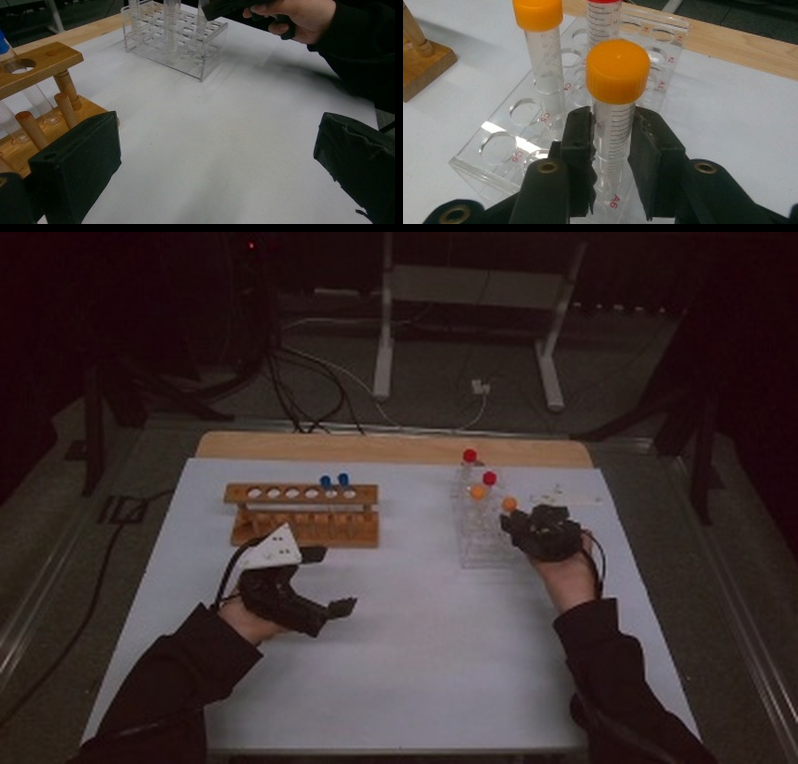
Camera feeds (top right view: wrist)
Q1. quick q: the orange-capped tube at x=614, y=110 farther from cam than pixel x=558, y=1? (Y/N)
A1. N.

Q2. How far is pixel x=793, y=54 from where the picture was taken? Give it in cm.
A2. It's roughly 31.0 cm from the lens.

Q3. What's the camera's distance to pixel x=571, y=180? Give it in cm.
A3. I'd estimate 7.5 cm.

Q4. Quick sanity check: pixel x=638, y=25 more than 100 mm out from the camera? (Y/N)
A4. Y.

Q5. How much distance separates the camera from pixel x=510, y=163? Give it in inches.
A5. Its depth is about 4.5 in.

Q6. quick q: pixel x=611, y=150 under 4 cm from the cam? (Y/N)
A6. N.

